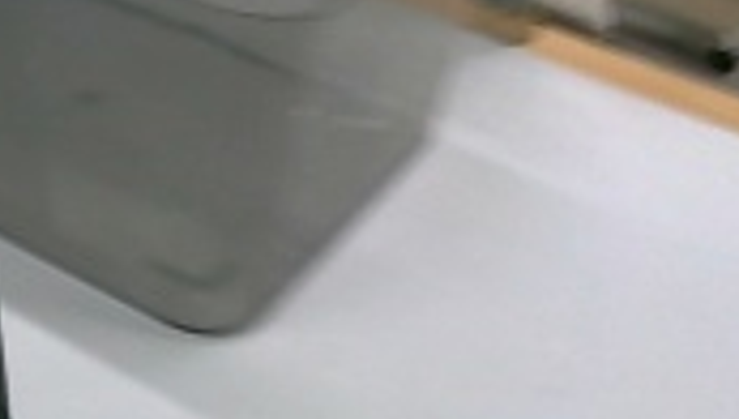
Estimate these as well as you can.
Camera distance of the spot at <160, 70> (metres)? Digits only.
0.22
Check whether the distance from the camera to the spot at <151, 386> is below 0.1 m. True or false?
False
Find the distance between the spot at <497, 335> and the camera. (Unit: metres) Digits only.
0.28
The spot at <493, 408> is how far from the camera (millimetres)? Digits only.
258
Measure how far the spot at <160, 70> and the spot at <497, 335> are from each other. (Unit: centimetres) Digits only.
13
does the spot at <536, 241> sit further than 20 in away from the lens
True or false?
False
